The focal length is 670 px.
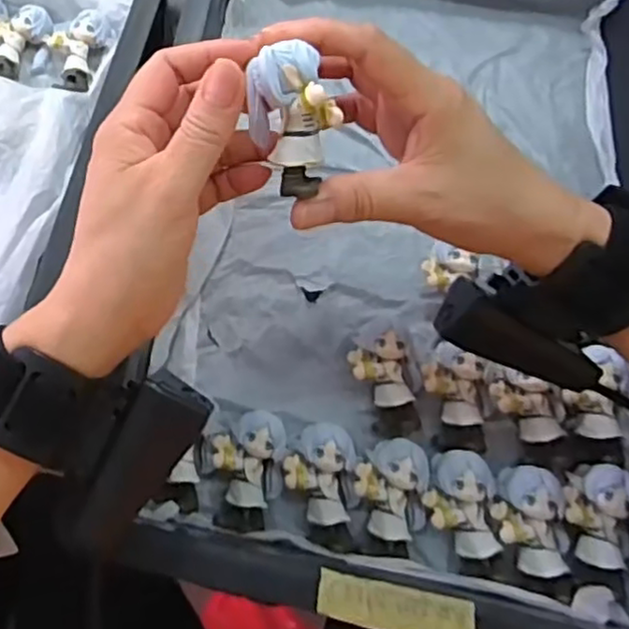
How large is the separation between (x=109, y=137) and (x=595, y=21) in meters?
0.419

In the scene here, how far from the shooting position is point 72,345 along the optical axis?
245 millimetres

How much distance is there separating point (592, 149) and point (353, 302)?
20.4 centimetres

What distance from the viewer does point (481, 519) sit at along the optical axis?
40.4cm

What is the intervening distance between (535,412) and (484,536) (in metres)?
0.073

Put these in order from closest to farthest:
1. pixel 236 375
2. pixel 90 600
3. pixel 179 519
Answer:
pixel 90 600 → pixel 179 519 → pixel 236 375

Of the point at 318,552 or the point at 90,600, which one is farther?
the point at 318,552

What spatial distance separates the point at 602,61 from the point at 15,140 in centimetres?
42.1

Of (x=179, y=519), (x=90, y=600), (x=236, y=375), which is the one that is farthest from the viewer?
(x=236, y=375)

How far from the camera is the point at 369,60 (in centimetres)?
27.7

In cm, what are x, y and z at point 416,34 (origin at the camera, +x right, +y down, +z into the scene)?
(7.6, -21.6, 51.3)

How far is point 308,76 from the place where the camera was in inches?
10.25

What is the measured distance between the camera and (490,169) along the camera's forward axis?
0.301m

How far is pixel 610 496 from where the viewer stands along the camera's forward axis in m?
0.415

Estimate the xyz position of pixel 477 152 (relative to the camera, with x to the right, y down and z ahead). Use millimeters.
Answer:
(66, -71, 299)

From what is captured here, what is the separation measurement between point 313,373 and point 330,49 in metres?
0.212

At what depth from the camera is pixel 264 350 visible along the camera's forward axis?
427 millimetres

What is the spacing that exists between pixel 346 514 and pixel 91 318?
0.671 ft

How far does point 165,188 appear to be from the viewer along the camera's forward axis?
0.245 metres

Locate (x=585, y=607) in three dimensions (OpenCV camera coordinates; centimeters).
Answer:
(12.0, 13.2, 38.8)

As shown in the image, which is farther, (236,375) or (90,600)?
(236,375)

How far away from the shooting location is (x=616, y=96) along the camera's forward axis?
0.499 metres
